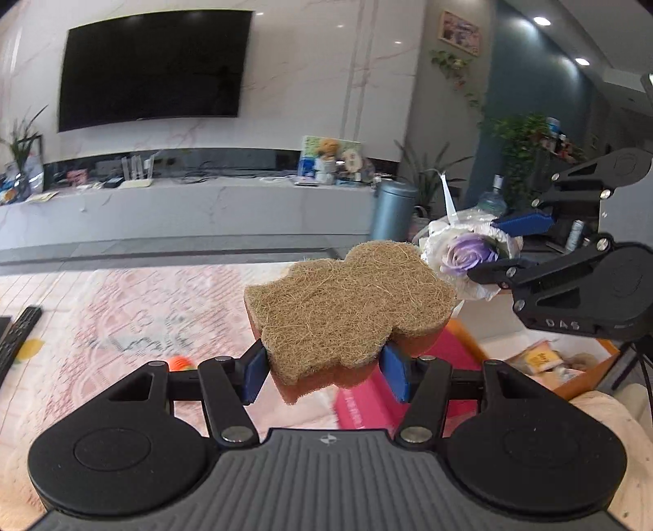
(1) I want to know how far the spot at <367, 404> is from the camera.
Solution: 0.245 m.
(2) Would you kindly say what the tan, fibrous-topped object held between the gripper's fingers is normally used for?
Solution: It is normally used for scrubbing and cleaning dishes or surfaces.
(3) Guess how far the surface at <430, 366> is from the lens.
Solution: 0.095 m.
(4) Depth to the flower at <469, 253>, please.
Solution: 0.186 m.
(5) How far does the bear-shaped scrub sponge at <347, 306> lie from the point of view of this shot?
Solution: 0.143 m.
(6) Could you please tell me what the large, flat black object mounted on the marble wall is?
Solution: It is a television.
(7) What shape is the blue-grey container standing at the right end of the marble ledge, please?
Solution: Cylindrical
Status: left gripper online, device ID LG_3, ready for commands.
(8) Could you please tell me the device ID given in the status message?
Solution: LG_3
